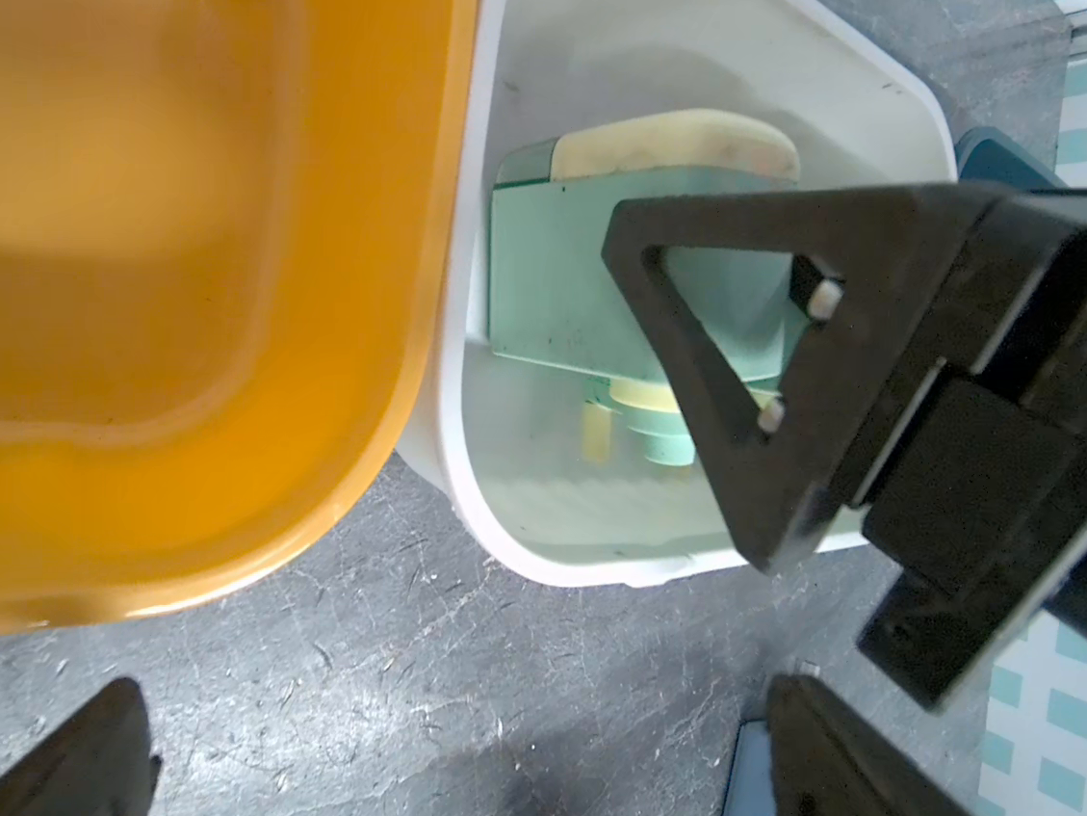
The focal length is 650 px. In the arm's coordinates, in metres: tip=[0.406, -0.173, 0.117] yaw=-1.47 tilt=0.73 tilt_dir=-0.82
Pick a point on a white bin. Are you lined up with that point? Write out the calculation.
White bin: at (638, 16)
Where the gripper would land if lowered vertically: (238, 534)
Error right in the picture ≈ 0.114 m
Error up in the picture ≈ 0.143 m
Picture right, in the arm's axes = (cos(yaw), sin(yaw)) = (cos(-1.47), sin(-1.47)) = (0.101, -0.995)
Picture up, in the arm's axes = (-sin(yaw), cos(yaw)) = (0.995, 0.101)
Move = error right × picture right + error up × picture up = 0.114 × (0.101, -0.995) + 0.143 × (0.995, 0.101) = (0.154, -0.099) m
Target = tip + move = (0.406, -0.173) + (0.154, -0.099) = (0.560, -0.272) m
Length of the move = √(0.154² + (-0.099)²) = 0.183 m
Lined up (within 0.02 m)? 0.183 ≥ 0.02, so no
